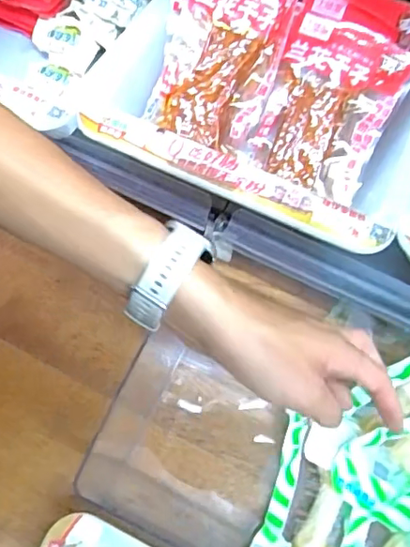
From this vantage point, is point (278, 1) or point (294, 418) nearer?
point (278, 1)

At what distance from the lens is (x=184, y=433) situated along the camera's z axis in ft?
1.60

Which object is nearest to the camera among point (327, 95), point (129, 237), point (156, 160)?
point (129, 237)

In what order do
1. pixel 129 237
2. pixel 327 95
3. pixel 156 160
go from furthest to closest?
pixel 327 95, pixel 156 160, pixel 129 237

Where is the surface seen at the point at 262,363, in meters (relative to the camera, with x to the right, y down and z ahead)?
(0.030, 0.048, 0.309)

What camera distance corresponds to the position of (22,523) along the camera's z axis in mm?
442

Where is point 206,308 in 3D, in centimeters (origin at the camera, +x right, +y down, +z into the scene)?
(0.0, 1.8, 30.3)

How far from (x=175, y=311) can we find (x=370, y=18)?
29.3 cm

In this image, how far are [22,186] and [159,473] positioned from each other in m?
0.28

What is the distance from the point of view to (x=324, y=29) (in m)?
0.44

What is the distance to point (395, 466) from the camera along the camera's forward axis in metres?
0.47

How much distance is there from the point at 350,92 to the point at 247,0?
4.37 inches

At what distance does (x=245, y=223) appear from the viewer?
1.494 feet

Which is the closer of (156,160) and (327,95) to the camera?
(156,160)

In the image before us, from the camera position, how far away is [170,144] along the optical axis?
0.40m

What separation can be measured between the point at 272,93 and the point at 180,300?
23.1 cm

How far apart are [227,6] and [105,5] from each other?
5.26 inches

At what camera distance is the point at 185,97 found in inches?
17.22

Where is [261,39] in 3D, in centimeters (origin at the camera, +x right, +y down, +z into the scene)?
(4.4, -18.7, 42.7)

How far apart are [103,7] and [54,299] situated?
28.1 centimetres

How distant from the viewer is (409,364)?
1.344 ft

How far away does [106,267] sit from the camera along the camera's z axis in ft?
1.02
